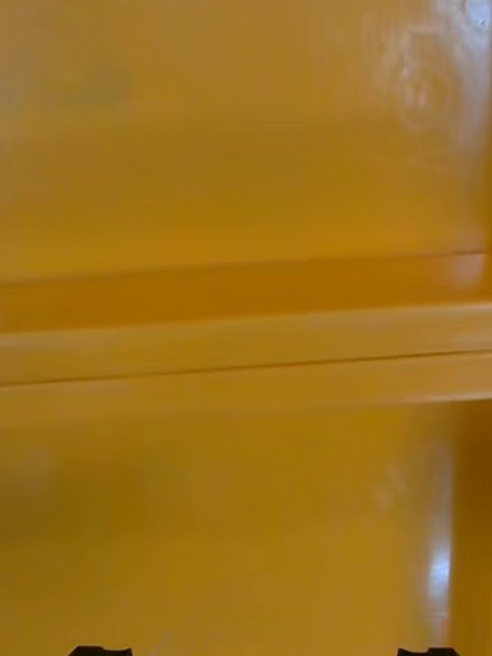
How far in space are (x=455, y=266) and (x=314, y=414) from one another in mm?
81

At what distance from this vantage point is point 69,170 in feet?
0.709

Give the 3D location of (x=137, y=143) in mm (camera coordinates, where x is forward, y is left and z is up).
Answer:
(214, 38, 65)

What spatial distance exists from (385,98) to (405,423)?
0.415ft

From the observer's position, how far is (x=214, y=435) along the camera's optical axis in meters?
0.242

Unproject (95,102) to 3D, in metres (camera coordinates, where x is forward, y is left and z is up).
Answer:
(0.211, 0.052, 0.078)

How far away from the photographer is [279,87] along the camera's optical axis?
0.210 m

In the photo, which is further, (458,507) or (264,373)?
(458,507)

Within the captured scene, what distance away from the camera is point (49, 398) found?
0.559 feet

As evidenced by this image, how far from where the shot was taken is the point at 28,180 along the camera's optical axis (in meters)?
0.217

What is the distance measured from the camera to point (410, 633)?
0.269 m

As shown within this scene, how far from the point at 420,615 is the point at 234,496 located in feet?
0.369

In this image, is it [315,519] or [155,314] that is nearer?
[155,314]

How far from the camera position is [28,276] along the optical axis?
225 millimetres

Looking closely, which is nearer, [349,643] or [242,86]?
[242,86]

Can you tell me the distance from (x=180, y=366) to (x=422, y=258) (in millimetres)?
108

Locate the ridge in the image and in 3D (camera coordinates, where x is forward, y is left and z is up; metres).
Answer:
(282, 338), at (0.167, -0.010, -0.003)

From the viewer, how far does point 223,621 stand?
266 mm
